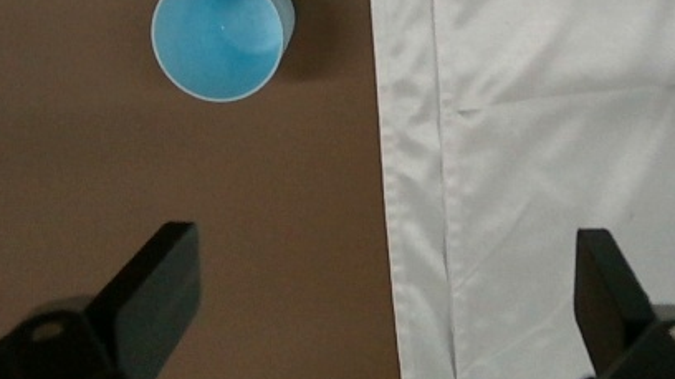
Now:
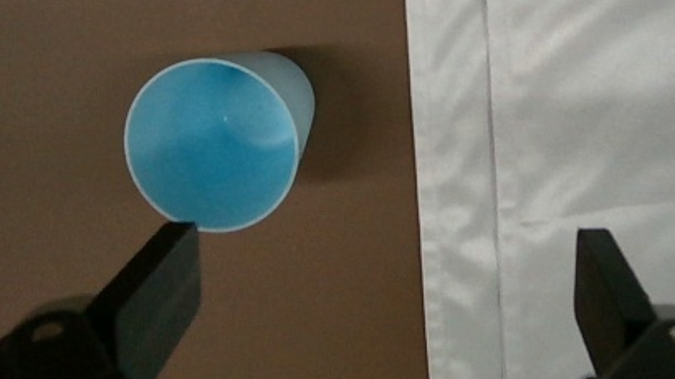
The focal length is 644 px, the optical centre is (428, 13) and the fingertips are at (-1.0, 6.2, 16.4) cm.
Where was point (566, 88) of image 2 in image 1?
[492, 4]
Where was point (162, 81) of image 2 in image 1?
out of view
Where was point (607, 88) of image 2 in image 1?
[524, 4]
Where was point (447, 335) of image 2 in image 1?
[401, 201]
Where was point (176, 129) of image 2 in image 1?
[188, 32]
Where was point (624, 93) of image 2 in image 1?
[537, 8]
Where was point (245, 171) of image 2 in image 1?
[240, 66]
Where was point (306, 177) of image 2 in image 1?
[288, 77]
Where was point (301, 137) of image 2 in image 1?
[285, 40]
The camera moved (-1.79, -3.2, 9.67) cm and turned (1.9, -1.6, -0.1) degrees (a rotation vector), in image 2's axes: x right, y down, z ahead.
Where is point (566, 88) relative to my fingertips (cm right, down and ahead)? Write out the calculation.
Match in image 1: (492, 4)
Lens distortion: small
Corrected for the turn = (492, 4) rotated by (-1.9, 1.6, 0.1) degrees = (510, 25)
Shift in y = 25 - 88 = -63 px
Pixels from centre = 25 - 13 = 12 px
Depth = (focal length * move down - pixels from centre * move ahead) / shift = (644 * (-3.2) - 12 * 9.67) / (-63) = (-2060.8 - 116.04) / (-63) = -2176.84 / (-63) = 34.6 cm
Right of the camera = (x - centre x) * depth / focal length = (566 - 428) * 34.6 / 644 = 7.4 cm
Down from the camera = (y - centre y) * depth / focal length = (88 - 13) * 34.6 / 644 = 4.0 cm
Offset = (right, down, depth) - fingertips = (7.4, 4.0, 34.6) - (-1.0, 6.2, 16.4) = (8.4, -2.2, 18.2) cm
Would the fingertips close on that exact spot? no
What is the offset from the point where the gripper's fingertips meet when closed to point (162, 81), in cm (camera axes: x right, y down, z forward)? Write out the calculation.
Match in image 1: out of view, so can't triangulate
Estimated depth ~ 28.5 cm
Right of the camera = (x - centre x) * depth / focal length = (162 - 428) * 28.5 / 644 = -11.8 cm
Down from the camera = (y - centre y) * depth / focal length = (81 - 13) * 28.5 / 644 = 3.0 cm
Offset = (right, down, depth) - fingertips = (-11.8, 3.0, 28.5) - (-1.0, 6.2, 16.4) = (-10.8, -3.2, 12.1) cm
Would the fingertips close on that exact spot? no
